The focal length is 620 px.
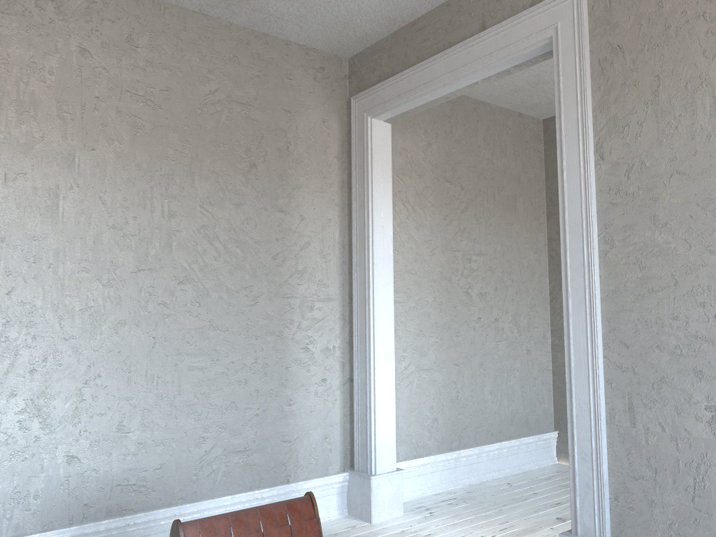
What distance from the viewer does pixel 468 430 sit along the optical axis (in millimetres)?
5135

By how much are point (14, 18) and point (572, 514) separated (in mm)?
3798

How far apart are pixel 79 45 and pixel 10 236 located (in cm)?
114

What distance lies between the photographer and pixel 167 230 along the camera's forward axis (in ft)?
12.1

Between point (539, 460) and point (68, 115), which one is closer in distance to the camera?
point (68, 115)

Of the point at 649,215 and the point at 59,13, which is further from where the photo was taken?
the point at 59,13

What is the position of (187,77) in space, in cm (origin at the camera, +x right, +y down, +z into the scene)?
(-123, -119, 384)

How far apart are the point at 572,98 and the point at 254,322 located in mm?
2331

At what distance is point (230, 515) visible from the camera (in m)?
2.04

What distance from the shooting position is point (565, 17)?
3.10 m

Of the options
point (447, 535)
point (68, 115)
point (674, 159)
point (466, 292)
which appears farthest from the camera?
point (466, 292)

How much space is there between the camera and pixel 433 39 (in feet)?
12.8

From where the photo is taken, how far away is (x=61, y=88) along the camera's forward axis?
133 inches

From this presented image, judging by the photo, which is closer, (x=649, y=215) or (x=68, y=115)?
(x=649, y=215)

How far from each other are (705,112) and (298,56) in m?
2.78

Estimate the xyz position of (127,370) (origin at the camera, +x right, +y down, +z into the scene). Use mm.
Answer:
(-1448, 577, 3488)

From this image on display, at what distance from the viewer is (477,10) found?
3.62 metres

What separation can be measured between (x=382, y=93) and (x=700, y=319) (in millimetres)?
2578

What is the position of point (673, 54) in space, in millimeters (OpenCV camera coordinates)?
(1254, -927, 2687)

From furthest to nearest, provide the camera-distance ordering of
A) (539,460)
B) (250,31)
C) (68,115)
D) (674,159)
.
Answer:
(539,460), (250,31), (68,115), (674,159)

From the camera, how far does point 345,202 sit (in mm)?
4531

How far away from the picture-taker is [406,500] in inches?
182

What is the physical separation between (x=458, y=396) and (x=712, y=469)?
8.91ft
